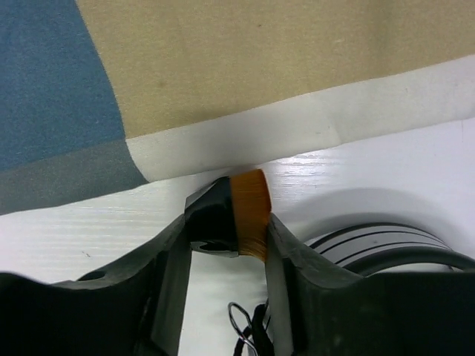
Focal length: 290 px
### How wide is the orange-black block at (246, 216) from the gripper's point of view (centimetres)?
Somewhere near 3.6 cm.

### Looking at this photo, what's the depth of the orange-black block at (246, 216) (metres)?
Maybe 0.127 m.

